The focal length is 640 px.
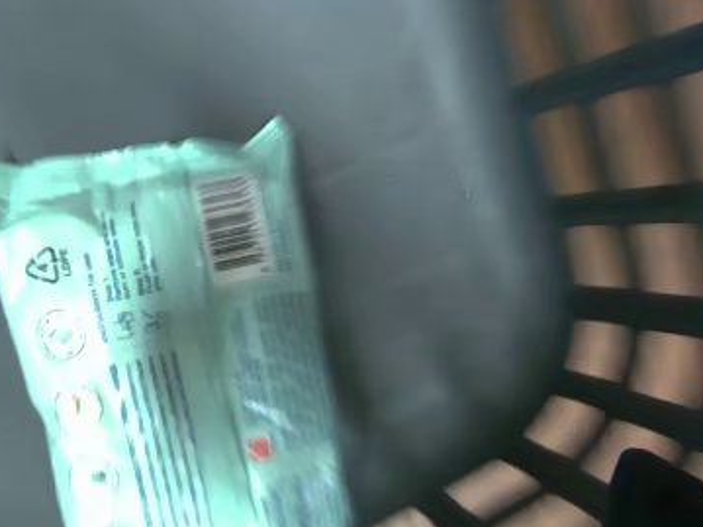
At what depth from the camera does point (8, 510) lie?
0.165 metres

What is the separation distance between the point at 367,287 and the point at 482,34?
0.084m

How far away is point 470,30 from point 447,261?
0.236 ft

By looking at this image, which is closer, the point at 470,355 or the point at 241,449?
the point at 241,449

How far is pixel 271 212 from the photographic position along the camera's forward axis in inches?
6.67

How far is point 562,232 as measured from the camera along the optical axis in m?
0.206

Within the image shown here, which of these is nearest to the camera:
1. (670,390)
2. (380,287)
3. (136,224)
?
(136,224)

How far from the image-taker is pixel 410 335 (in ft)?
0.686

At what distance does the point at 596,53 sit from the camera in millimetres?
166

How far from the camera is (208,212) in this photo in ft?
0.537

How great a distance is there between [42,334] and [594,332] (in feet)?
0.525

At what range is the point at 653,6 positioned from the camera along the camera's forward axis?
0.490 ft

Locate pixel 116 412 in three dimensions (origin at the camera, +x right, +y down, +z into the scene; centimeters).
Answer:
(-6.1, 3.9, 15.8)

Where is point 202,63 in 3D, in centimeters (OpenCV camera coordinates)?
(-4.4, -5.9, 18.4)

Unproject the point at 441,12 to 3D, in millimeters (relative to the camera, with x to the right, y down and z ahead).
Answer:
(28, -78, 204)

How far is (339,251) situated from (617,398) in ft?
0.292

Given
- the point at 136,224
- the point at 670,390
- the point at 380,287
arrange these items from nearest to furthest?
the point at 136,224
the point at 670,390
the point at 380,287

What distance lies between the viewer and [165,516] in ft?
0.526

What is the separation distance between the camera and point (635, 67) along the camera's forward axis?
0.159 meters

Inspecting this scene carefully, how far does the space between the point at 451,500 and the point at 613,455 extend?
0.150 ft

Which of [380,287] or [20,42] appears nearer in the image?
[20,42]

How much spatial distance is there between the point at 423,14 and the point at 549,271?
9.1cm

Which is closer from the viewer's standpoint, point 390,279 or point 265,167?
point 265,167
